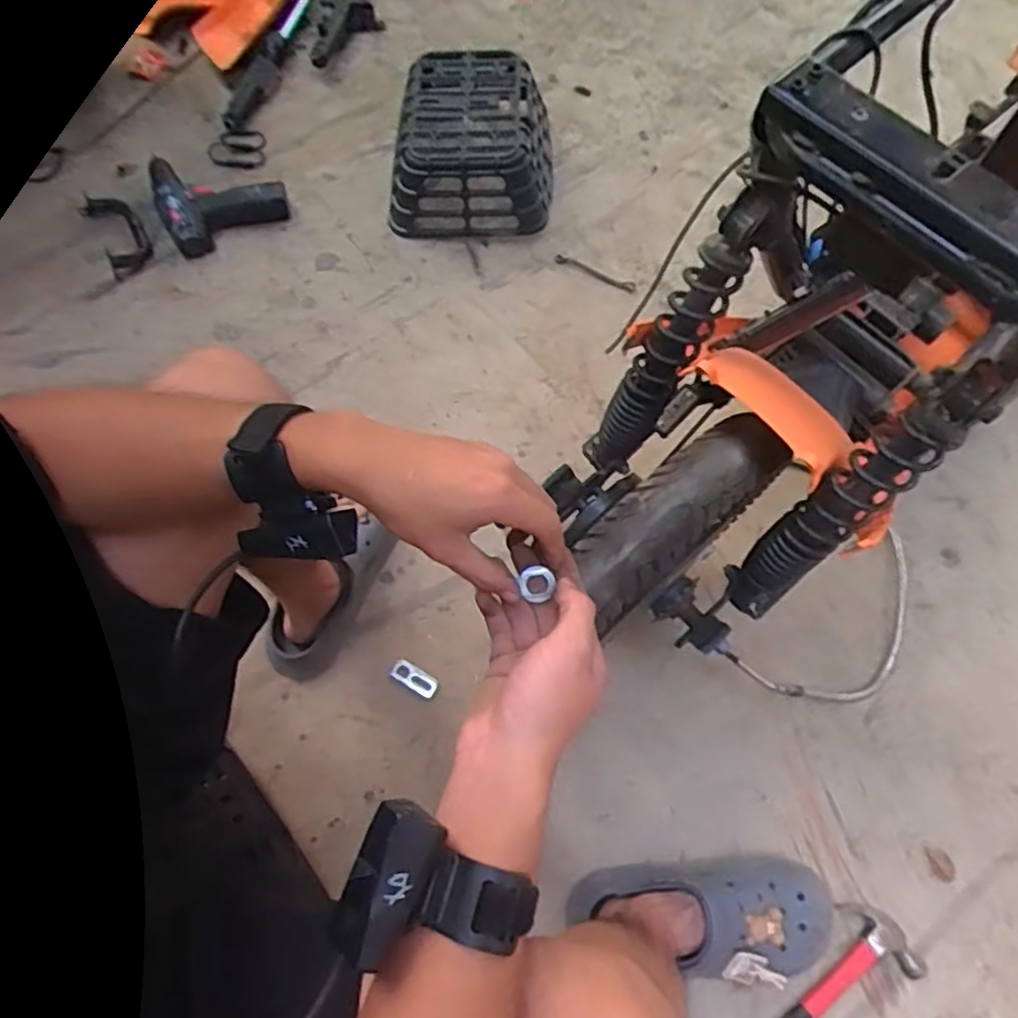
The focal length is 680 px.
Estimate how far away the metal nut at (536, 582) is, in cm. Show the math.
Edges: (518, 585), (556, 585)
True size across the view ≈ 2.5 cm
Size in pixels = 556 - 518 = 38 px
Distance from the camera = focal length * true size / size in pixels = 680 * 2.5 / 38 = 44.7 cm
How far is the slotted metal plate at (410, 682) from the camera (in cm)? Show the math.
Edges: (393, 665), (437, 694)
True size across the view ≈ 6.4 cm
Size in pixels = sqrt((437 - 393)^2 + (694 - 665)^2) = 53 px
Distance from the camera = focal length * true size / size in pixels = 680 * 6.4 / 53 = 82.1 cm
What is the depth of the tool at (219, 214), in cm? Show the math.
Edges: (150, 188), (290, 217)
True size across the view ≈ 21.3 cm
Size in pixels = sqrt((290 - 150)^2 + (217 - 188)^2) = 143 px
Distance from the camera = focal length * true size / size in pixels = 680 * 21.3 / 143 = 101.3 cm
